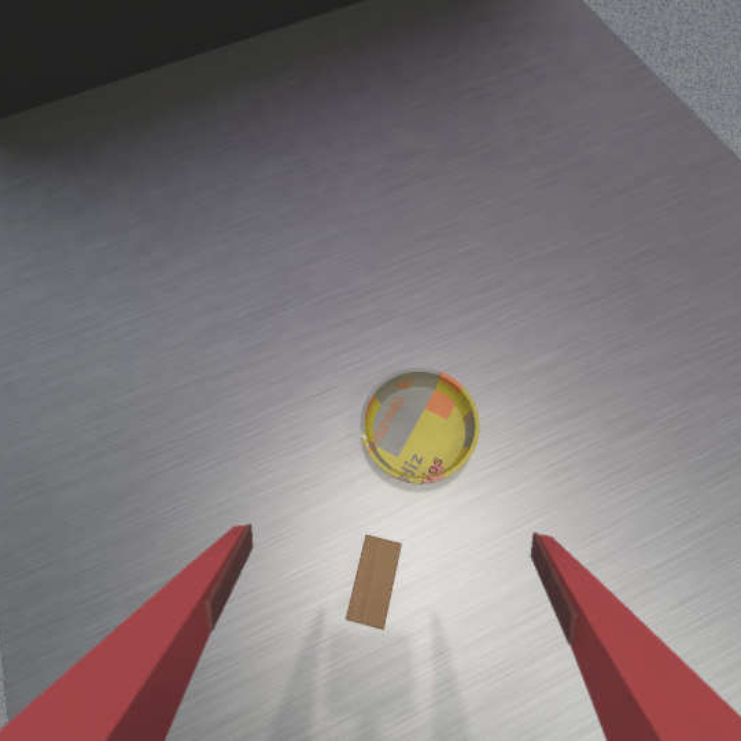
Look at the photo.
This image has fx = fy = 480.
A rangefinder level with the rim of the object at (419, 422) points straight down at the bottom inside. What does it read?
Roughly 22 millimetres
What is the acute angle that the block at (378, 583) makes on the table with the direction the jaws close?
Roughly 78 deg
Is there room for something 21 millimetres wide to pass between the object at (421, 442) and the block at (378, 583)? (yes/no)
Yes
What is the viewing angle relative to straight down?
Roughly 23 deg
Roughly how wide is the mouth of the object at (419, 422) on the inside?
Roughly 88 millimetres
